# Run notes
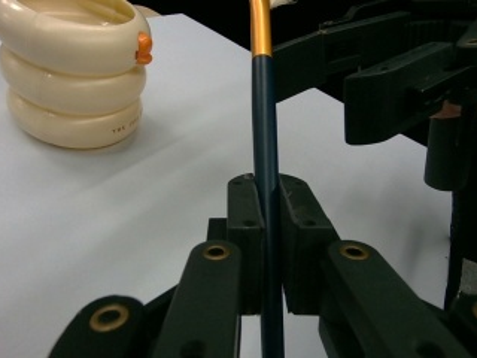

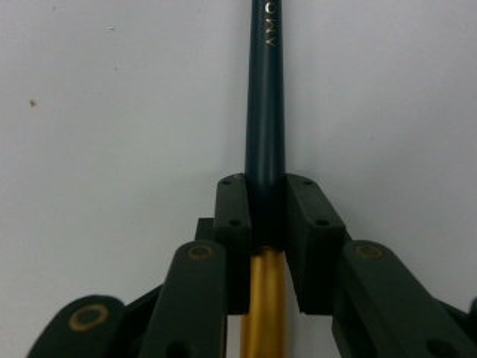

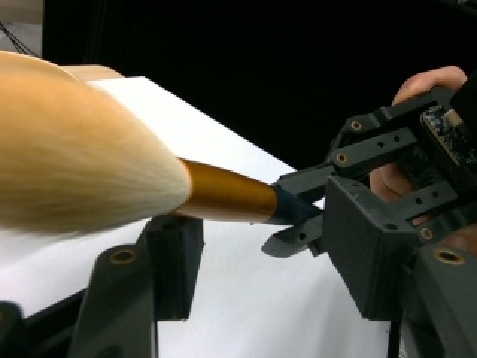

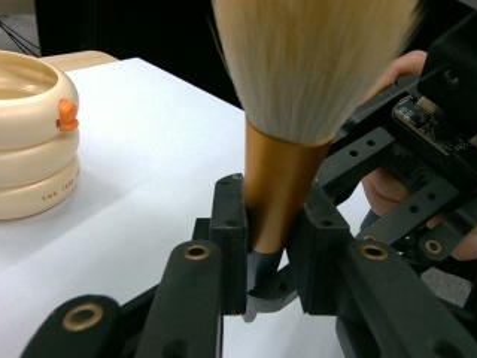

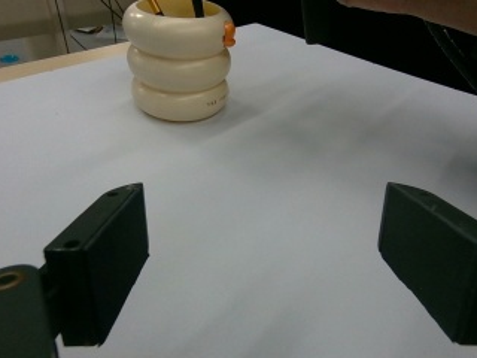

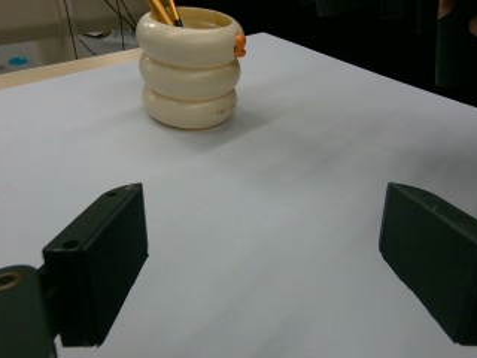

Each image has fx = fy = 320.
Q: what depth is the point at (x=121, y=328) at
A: 17.5 centimetres
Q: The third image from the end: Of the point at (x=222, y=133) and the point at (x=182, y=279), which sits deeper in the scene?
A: the point at (x=222, y=133)
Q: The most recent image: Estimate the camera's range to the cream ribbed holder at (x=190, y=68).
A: 29.0 centimetres
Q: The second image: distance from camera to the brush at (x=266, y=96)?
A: 9.2 centimetres
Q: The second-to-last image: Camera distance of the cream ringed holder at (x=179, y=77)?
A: 29.3 centimetres
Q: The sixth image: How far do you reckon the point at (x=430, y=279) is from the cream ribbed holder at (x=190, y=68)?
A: 26.0 centimetres
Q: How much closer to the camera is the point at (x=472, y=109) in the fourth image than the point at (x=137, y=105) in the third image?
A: 35.2 centimetres
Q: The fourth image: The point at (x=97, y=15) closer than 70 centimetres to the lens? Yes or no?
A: no
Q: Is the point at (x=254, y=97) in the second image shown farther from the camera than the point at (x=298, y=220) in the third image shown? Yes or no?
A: no
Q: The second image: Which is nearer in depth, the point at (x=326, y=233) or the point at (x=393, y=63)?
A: the point at (x=326, y=233)
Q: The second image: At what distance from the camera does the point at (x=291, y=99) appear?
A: 10.6 centimetres
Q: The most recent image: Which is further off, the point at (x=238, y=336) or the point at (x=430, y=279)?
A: the point at (x=238, y=336)
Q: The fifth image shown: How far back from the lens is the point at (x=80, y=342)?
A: 7.0 centimetres
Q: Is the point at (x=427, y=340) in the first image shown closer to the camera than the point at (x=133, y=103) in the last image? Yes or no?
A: yes
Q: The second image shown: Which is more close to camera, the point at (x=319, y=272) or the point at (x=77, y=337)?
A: the point at (x=77, y=337)
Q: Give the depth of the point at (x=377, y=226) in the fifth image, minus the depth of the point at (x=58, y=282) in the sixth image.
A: 18.3 centimetres
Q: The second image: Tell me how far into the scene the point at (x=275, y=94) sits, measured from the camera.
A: 9.5 centimetres
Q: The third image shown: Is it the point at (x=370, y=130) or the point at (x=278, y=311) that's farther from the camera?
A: the point at (x=278, y=311)
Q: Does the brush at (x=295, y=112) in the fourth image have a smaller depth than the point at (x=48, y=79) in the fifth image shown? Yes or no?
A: yes
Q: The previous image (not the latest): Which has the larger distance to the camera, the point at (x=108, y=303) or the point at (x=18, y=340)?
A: the point at (x=108, y=303)
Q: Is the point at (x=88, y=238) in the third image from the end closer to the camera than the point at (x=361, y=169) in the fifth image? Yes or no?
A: yes
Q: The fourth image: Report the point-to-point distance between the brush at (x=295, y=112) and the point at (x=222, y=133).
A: 38.8 centimetres
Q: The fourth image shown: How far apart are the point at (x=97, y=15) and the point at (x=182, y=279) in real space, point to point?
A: 128.7 centimetres
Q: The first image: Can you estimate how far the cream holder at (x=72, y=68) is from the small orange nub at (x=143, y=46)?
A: 5.0 centimetres
